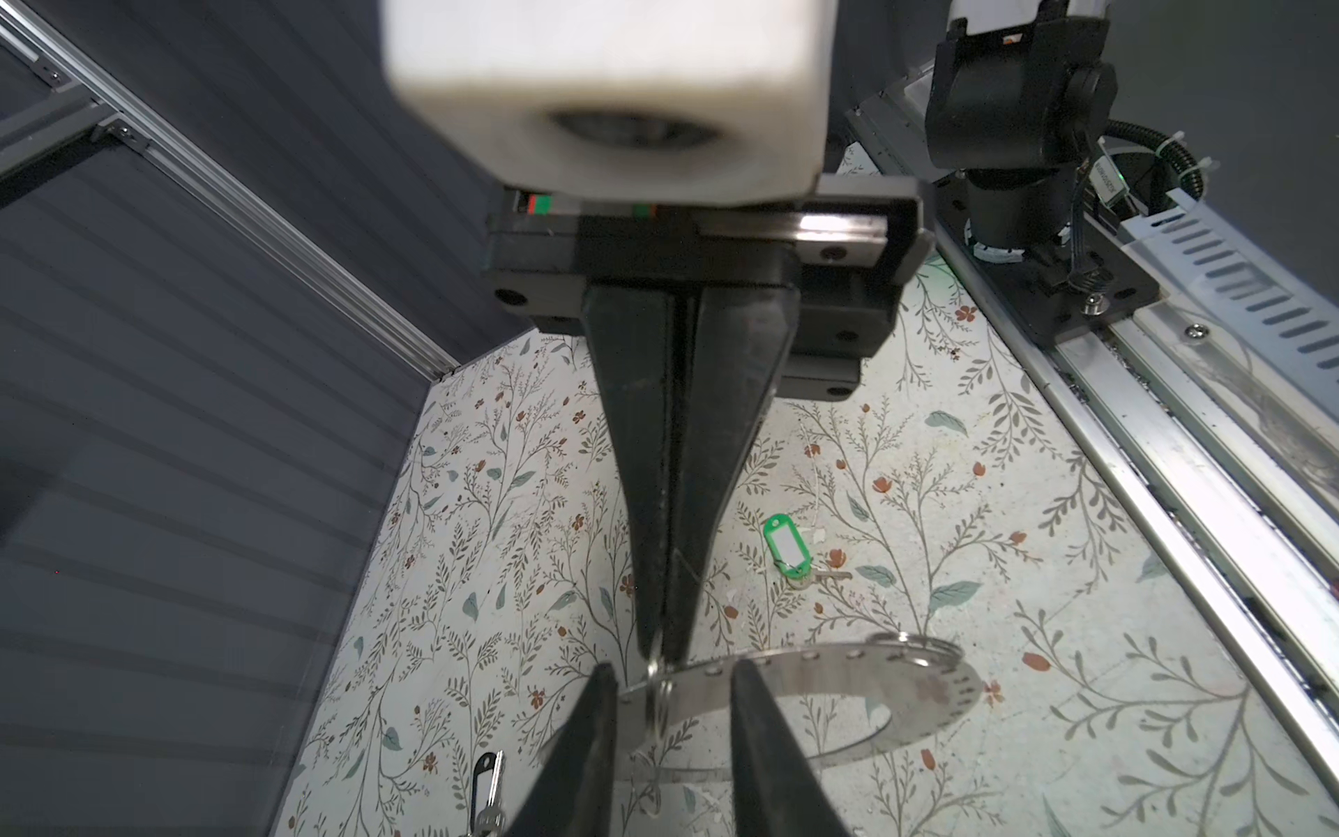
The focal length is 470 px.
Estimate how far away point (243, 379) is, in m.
0.570
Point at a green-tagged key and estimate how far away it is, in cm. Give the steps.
Position in the image: (786, 552)
Opposite edges: (771, 517), (802, 578)
Span in pixels = √((802 − 771)² + (578 − 517)²) = 68 px
True span ≈ 4.5 cm
Depth = focal length × true span / span in pixels = 470 × 4.5 / 68 = 31.1 cm
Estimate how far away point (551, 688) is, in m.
0.366
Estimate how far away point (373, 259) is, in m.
0.694
